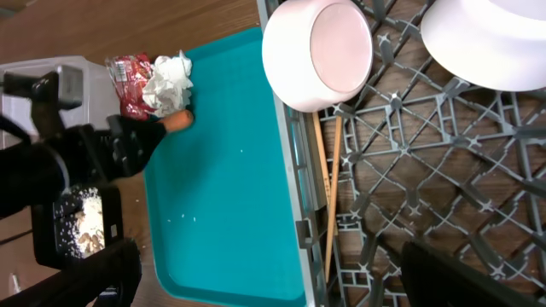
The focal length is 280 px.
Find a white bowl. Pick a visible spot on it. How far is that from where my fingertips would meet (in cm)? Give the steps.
Where the fingertips would meet: at (269, 253), depth ≈ 9.5 cm
White bowl: at (317, 54), depth ≈ 24.2 cm
Ahead = object depth − fingertip depth = 24.2 − 9.5 = 14.7 cm
Right of the fingertips ≈ 4.2 cm
Down from the fingertips ≈ -12.1 cm
Straight-line distance = √(ahead² + right² + down²) = √(14.7² + 4.2² + (-12.1)²) = 19.5 cm
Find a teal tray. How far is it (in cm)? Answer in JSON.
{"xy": [226, 255], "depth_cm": 44.5}
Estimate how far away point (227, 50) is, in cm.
42.8
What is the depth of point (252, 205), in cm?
41.8
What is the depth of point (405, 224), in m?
0.322
